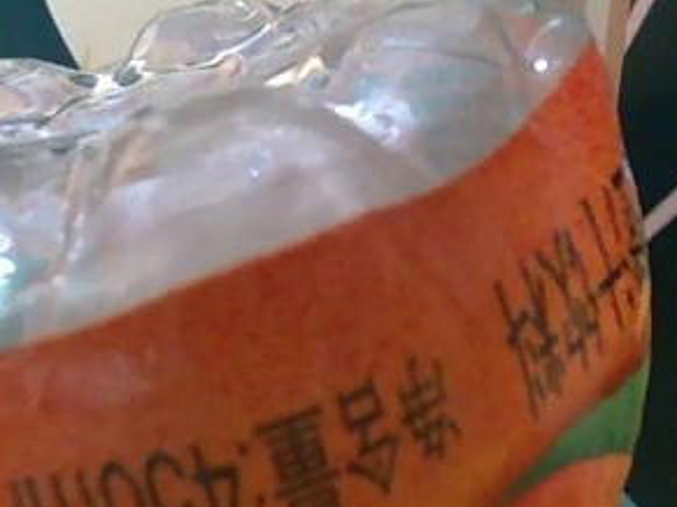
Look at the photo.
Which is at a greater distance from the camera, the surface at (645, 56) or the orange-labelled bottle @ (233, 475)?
surface at (645, 56)
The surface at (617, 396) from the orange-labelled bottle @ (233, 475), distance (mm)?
30
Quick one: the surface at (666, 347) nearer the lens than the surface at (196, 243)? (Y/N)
N
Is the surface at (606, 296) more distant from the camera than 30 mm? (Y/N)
Y
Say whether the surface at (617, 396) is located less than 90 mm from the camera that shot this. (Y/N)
Y
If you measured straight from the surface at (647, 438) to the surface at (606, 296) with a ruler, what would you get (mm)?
398
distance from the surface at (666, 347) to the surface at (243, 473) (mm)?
391
